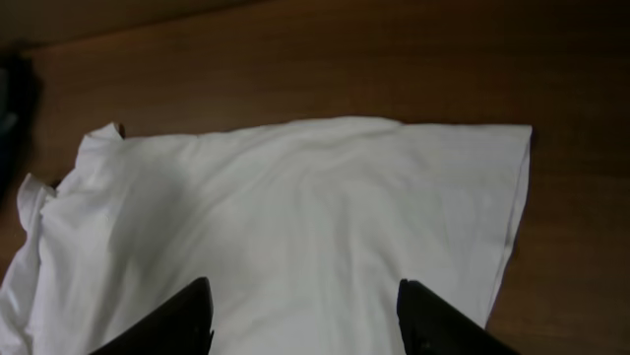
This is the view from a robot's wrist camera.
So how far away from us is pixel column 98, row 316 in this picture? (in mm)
roughly 416 mm

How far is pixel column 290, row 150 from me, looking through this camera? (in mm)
roughly 381 mm

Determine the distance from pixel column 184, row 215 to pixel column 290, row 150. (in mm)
roughly 163 mm

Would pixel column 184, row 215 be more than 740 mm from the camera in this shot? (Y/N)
N

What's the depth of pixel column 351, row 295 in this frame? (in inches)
roughly 12.9 in

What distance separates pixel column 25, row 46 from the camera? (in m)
roughly 0.594 m

